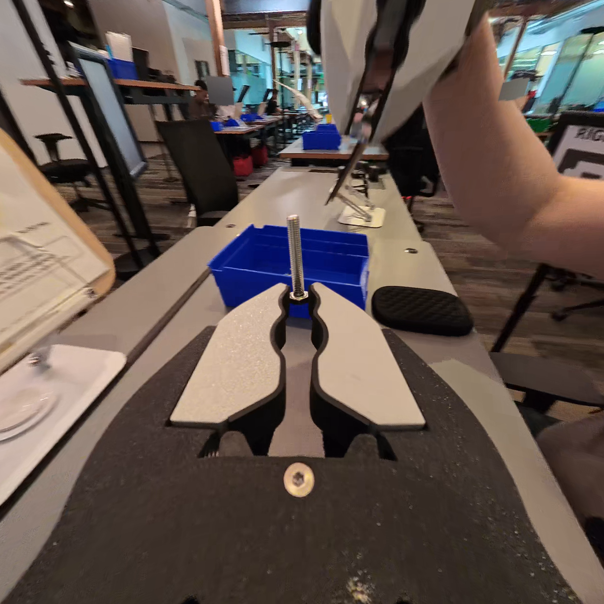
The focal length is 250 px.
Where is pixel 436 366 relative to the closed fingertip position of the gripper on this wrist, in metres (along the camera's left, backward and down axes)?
(-0.217, -0.265, 0.113)

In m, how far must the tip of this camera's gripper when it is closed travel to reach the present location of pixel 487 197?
0.269

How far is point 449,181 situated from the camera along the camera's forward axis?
287 millimetres

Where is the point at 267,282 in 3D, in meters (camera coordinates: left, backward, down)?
(0.062, -0.453, -0.035)

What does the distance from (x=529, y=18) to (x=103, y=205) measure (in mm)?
7701

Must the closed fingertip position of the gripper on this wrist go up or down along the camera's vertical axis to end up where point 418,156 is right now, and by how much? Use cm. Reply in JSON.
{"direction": "up", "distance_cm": 106.0}

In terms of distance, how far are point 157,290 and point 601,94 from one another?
7136 millimetres

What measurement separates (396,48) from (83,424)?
483mm

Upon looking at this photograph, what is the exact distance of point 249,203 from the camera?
1.173 metres

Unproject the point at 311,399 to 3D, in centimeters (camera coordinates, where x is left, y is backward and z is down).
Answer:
(-0.3, -7.6, 2.9)

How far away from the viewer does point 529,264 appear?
2.080 metres

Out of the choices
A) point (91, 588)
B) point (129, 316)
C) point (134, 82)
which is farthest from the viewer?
point (134, 82)

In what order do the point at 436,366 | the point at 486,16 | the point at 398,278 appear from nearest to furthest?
1. the point at 486,16
2. the point at 436,366
3. the point at 398,278

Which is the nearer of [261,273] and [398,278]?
[261,273]

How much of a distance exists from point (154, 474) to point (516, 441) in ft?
1.393

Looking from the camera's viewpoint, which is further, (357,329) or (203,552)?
(357,329)

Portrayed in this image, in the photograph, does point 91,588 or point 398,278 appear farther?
point 398,278

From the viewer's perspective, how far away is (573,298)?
5.647 ft

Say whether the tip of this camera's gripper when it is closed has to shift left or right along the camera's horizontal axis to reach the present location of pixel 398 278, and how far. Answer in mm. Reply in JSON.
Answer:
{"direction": "right", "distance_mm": 237}

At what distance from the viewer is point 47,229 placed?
12.17 inches

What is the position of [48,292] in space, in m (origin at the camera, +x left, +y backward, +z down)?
(0.295, -0.295, -0.011)

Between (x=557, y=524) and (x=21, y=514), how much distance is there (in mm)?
544

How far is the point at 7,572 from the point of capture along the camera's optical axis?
0.226 m

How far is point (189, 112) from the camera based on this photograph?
3157 mm

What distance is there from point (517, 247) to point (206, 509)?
0.410 metres

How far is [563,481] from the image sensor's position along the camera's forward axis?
338 mm

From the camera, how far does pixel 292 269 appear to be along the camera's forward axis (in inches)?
4.85
